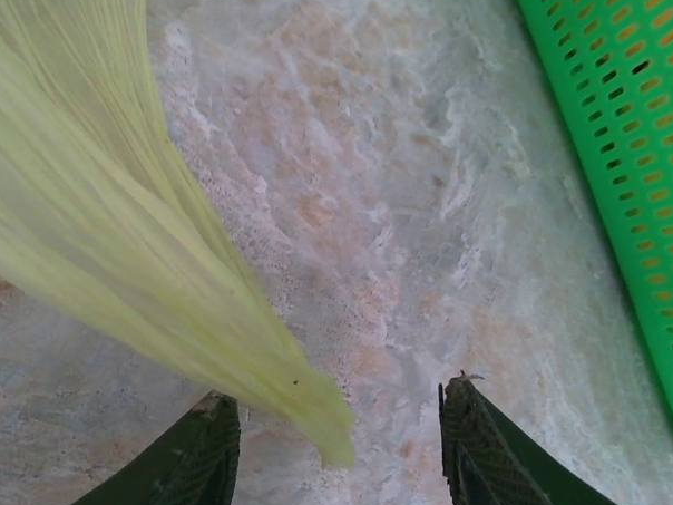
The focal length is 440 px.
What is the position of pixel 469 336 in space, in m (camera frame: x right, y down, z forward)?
(0.047, 0.030, 0.154)

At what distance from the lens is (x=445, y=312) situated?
0.498 feet

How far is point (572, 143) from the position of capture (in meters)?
0.210

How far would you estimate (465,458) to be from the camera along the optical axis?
0.081 meters

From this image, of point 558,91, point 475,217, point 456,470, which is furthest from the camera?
point 558,91

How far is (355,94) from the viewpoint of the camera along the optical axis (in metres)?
0.156

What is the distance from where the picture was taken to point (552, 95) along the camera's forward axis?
21.2 centimetres

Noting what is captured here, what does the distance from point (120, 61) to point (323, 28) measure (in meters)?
0.072

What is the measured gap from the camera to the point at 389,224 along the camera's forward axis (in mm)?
149

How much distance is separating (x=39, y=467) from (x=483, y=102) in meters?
0.193

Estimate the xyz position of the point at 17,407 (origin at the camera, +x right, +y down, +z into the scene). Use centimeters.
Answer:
(-6.9, 3.3, 9.3)

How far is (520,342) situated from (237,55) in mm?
143

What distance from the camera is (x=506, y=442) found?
0.066 metres

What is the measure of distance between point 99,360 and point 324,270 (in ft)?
0.212

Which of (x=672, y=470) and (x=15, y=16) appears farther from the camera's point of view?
(x=672, y=470)

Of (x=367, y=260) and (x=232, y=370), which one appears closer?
(x=232, y=370)

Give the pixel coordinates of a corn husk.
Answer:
(202, 285)

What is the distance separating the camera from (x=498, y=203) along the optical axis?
0.177 meters
